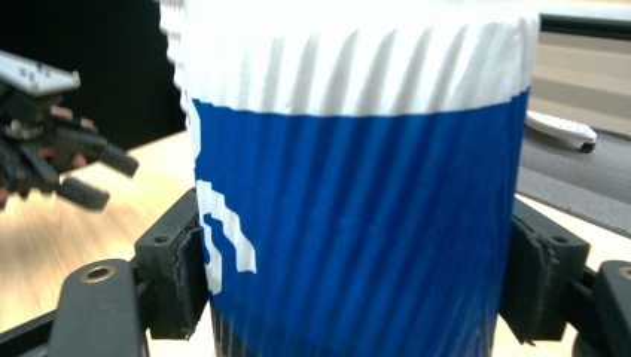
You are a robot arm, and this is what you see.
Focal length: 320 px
1. Give me the range from the camera to pixel (326, 269). [centimeters]
~5 centimetres
2. I need to know if pixel (42, 153) is closer than 67 centimetres to the camera.
yes
3. Next: pixel (610, 256) or pixel (622, 183), which is closer to the camera?
pixel (610, 256)
4. From this vantage point, how far off is pixel (526, 152), in centimeters?
~168 centimetres
